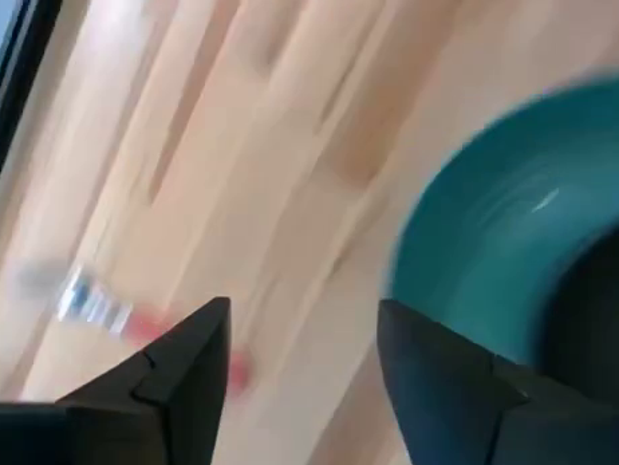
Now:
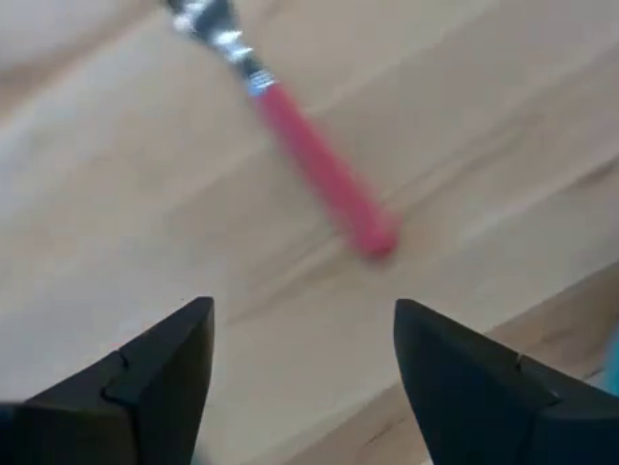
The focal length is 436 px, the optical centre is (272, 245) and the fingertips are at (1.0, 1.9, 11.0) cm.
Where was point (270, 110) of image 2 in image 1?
[134, 332]
